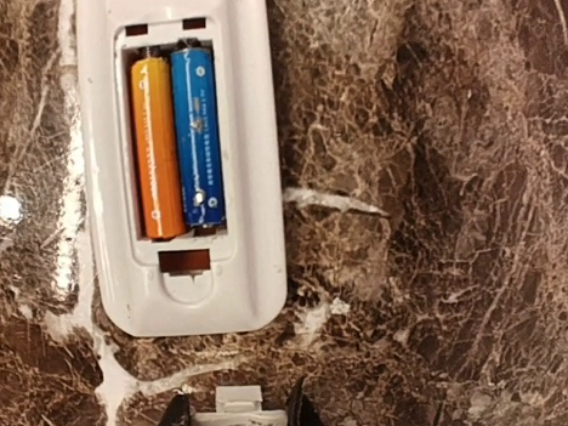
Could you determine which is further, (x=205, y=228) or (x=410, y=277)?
(x=410, y=277)

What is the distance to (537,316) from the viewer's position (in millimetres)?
135

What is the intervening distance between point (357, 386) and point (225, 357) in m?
0.045

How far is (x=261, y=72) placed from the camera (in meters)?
0.094

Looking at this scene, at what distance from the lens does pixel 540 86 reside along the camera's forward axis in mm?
121

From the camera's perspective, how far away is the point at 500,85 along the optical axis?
119mm

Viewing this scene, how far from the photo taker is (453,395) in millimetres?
135

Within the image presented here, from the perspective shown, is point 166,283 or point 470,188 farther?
point 470,188

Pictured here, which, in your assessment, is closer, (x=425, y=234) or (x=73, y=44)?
(x=73, y=44)

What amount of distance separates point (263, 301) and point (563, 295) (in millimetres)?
119

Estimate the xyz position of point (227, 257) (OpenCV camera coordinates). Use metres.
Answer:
(-0.013, 0.011, 0.097)

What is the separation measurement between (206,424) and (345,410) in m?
0.068

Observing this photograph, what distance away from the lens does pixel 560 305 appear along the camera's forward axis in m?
0.136

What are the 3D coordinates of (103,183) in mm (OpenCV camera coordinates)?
(-43, -7, 93)

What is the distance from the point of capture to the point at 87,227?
111 millimetres

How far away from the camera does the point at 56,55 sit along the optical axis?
10.1 cm

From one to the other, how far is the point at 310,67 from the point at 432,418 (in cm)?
12.8

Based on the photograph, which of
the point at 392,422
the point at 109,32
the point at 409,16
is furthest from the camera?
the point at 392,422

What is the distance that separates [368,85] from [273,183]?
4.2cm

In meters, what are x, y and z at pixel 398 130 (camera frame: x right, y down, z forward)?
(0.034, -0.024, 0.117)

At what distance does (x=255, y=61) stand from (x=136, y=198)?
0.043m

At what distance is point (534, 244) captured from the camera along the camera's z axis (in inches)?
5.10

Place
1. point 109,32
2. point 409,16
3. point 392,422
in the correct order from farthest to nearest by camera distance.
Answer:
point 392,422
point 409,16
point 109,32
